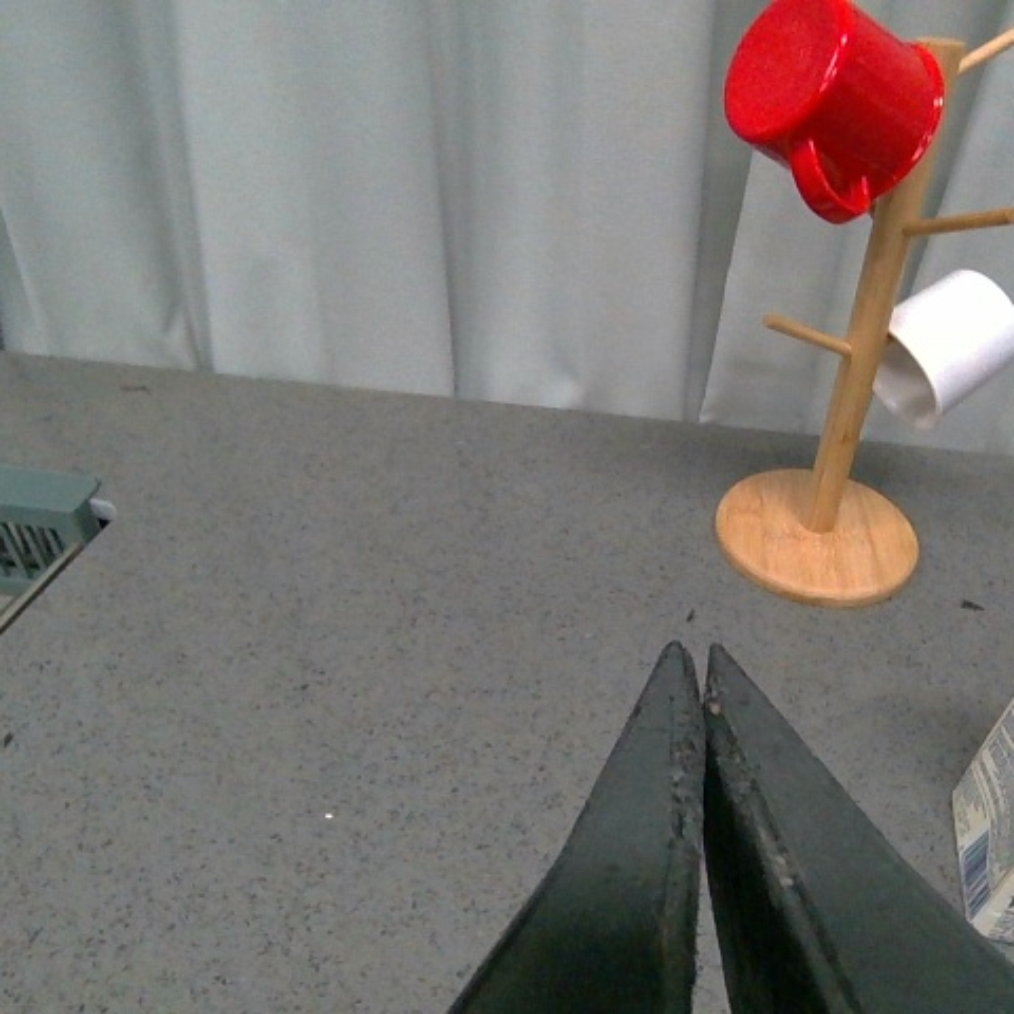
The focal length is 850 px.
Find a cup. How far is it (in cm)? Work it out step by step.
Location: (955, 332)
Edge pixels: (878, 397), (1002, 292)
Apparent size = sqrt((1002 - 878)^2 + (397 - 292)^2) = 162 px
True size ≈ 8.9 cm
Depth = focal length * true size / apparent size = 850 * 8.9 / 162 = 46.7 cm
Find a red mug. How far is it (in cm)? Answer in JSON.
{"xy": [829, 94], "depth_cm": 33.3}
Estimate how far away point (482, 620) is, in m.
0.478
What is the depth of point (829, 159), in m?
0.359
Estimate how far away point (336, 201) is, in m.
0.596
